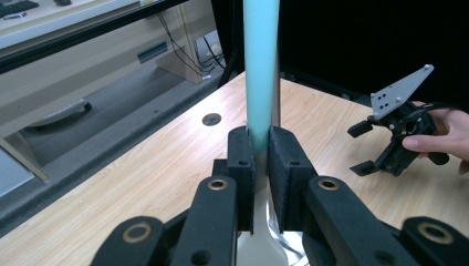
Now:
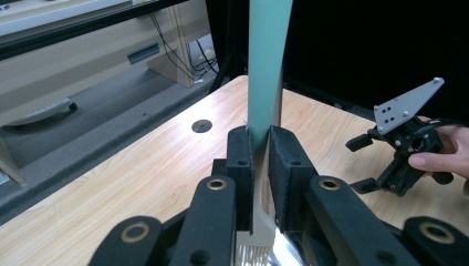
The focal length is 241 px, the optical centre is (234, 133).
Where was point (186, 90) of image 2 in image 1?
[195, 86]
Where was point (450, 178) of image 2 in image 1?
[446, 159]
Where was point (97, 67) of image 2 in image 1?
[109, 67]
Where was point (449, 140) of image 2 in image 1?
[442, 122]
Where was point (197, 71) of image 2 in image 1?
[205, 67]
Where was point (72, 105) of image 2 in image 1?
[87, 105]
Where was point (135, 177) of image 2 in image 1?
[152, 168]
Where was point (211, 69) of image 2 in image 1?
[219, 64]
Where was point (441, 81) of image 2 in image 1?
[431, 67]
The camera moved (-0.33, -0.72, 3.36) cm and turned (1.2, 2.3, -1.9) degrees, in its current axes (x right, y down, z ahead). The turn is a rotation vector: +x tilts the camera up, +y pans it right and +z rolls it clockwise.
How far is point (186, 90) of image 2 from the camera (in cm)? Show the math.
Match in image 1: (195, 86)
Lens distortion: small
Without the rotation = (195, 86) rotated by (-1.2, -2.3, 1.9) degrees = (187, 89)
Disparity in x = 187 - 186 = 1 px, too small to triangulate
Depth by eye ≈ 178.5 cm
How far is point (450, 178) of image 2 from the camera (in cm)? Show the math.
Match in image 1: (446, 159)
Lens distortion: small
Without the rotation = (446, 159) rotated by (-1.2, -2.3, 1.9) degrees = (429, 170)
Disparity in x = 429 - 450 = -21 px
Pixels from centre = 429 - 234 = 195 px
Depth = (focal length × move right - pixels from centre × move ahead) / disparity = (241 × (-0.33) - 195 × 3.36) / (-21) = (-79.53 - 655.2) / (-21) = -734.73 / (-21) = 35.0 cm
